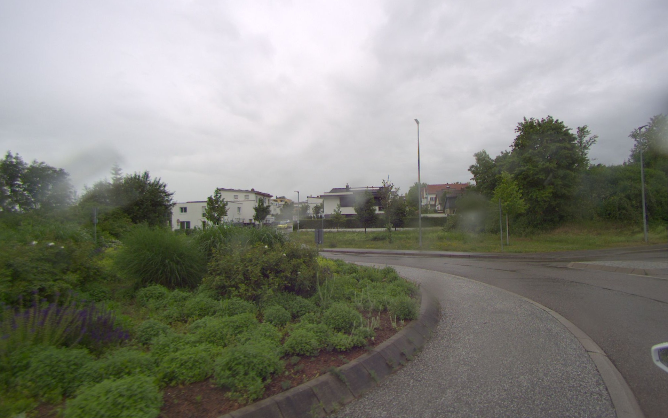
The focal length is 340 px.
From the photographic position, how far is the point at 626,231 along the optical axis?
89.1 feet

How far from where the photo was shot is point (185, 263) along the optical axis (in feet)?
20.9

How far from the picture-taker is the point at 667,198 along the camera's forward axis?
95.9 feet

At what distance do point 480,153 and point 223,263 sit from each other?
152 feet

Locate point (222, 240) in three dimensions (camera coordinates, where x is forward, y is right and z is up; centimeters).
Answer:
(683, -228, -55)

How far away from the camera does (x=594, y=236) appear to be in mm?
25531

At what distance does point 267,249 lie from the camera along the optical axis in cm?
615

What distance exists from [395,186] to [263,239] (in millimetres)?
22930

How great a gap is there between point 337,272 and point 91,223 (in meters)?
29.1

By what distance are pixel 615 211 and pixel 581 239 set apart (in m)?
6.90

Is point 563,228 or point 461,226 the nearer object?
point 563,228

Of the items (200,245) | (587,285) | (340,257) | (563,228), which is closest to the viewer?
(200,245)

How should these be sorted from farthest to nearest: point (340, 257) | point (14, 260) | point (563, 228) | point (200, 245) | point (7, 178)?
point (7, 178), point (563, 228), point (340, 257), point (200, 245), point (14, 260)

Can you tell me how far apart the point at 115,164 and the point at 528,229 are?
41239mm

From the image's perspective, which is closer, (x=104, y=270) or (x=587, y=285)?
(x=104, y=270)

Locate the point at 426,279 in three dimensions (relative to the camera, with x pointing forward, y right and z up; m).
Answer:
(9.00, 2.36, -1.72)

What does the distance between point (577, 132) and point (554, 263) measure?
29923 millimetres

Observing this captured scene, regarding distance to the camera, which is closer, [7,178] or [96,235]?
[96,235]

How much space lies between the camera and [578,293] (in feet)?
25.0

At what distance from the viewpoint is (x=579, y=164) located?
121 feet

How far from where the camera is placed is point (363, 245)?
81.2 ft

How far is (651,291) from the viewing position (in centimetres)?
789

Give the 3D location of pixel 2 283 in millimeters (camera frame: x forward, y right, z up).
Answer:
(4103, -3995, -831)
